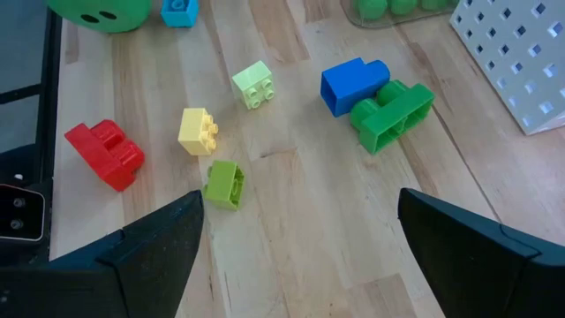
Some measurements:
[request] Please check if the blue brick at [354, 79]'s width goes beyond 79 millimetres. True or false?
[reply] False
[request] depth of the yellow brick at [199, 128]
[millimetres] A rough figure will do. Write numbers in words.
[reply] Two hundred forty-three millimetres
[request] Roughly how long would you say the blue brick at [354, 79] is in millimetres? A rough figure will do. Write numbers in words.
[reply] Sixty millimetres
